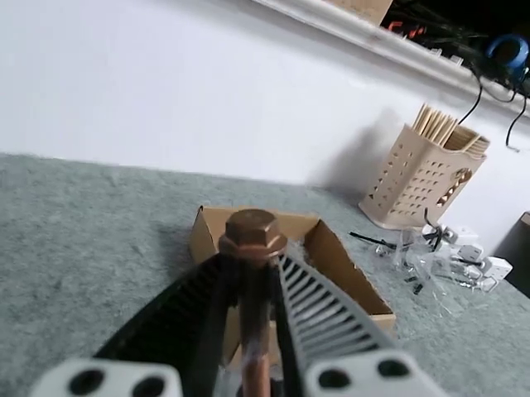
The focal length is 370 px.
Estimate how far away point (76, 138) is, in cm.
44.2
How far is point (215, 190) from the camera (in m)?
0.459
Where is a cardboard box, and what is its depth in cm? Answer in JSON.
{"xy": [328, 255], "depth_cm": 40.3}
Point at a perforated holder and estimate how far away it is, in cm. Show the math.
Position in the image: (422, 174)
Opposite edges: (394, 228), (442, 147)
Span in the image = √((442 - 394)² + (228 - 147)²) = 94 px
Physical span ≈ 14.4 cm
Depth = focal length × physical span / span in the image = 370 × 14.4 / 94 = 56.7 cm
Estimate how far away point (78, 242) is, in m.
0.315
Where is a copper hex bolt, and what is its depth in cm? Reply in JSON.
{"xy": [252, 239], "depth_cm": 10.9}
